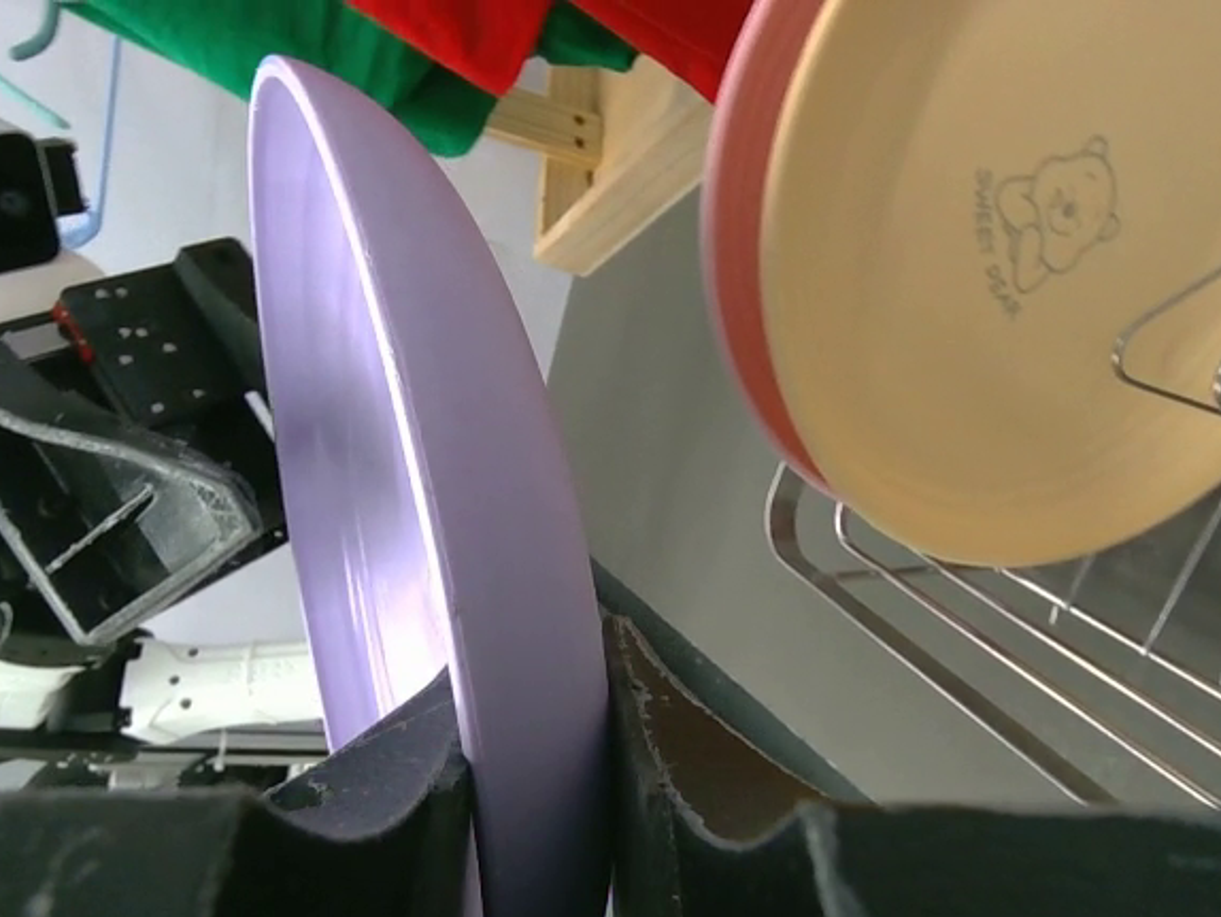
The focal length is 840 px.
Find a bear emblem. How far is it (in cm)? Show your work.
Pixel: (1056, 211)
Edge pixels: (1008, 240), (1115, 187)
Size in the image = √((1115 - 1008)² + (240 - 187)²) = 119 px
Physical size ≈ 3.4 cm
Depth = focal length · physical size / size in the image = 840 · 3.4 / 119 = 24.0 cm
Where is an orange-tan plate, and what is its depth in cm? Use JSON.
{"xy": [1002, 179], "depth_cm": 21.9}
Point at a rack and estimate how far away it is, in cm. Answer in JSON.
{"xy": [1136, 639], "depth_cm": 29.7}
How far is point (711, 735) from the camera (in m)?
0.091
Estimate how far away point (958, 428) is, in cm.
24.2
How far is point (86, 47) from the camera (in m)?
0.640
